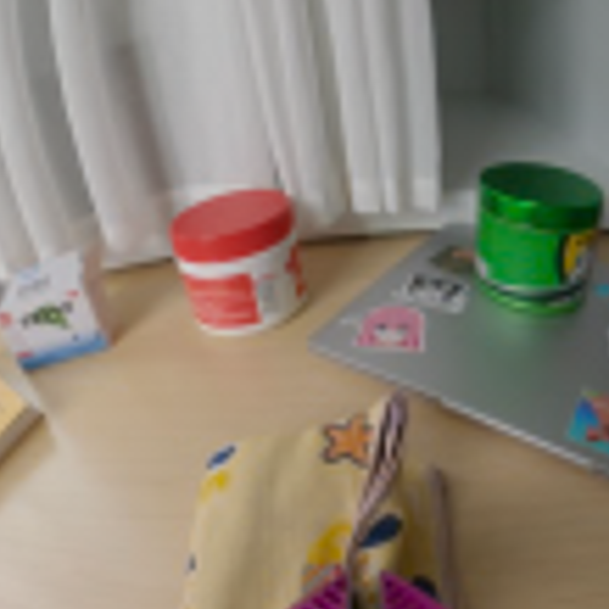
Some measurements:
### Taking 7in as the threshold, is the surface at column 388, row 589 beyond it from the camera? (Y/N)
N

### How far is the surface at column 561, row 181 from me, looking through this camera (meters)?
Estimated at 0.310m.

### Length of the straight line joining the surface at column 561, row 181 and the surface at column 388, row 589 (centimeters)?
Approximately 30.2cm.

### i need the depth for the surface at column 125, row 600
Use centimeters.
About 20.6cm.

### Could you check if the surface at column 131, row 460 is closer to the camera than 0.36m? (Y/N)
Y

